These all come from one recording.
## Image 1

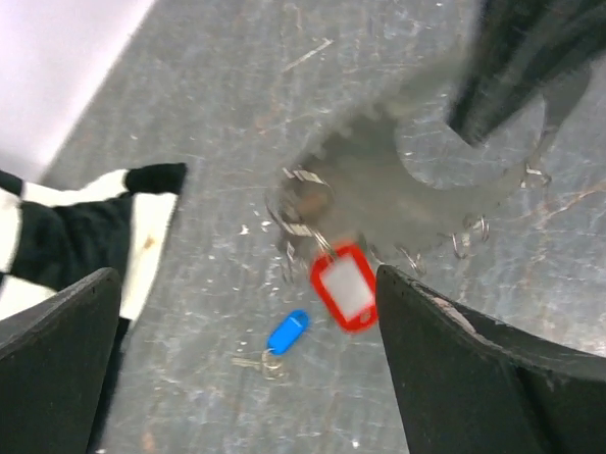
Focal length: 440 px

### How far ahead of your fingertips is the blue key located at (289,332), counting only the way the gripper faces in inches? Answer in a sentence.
The forward distance from the fingertips along the gripper's pointing direction to the blue key located at (289,332) is 3.9 in.

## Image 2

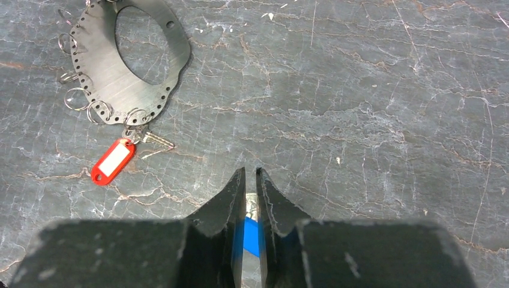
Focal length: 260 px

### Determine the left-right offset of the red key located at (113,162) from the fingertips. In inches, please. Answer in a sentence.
The horizontal offset in the image from the tool tip to the red key located at (113,162) is 4.9 in to the left.

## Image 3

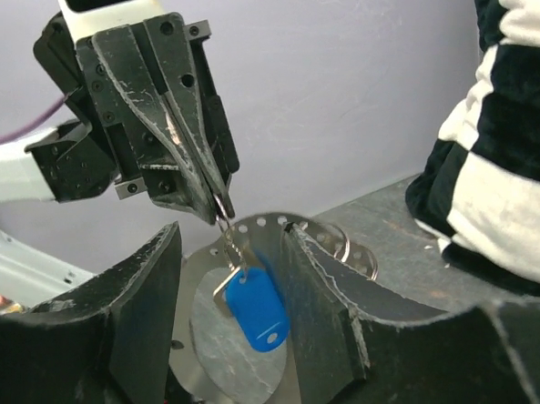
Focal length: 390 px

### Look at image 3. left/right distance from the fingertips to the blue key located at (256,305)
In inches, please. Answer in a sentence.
The lateral offset of the blue key located at (256,305) from the gripper fingertips is 0.4 in to the right.

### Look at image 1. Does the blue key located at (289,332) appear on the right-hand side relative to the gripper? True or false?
True.

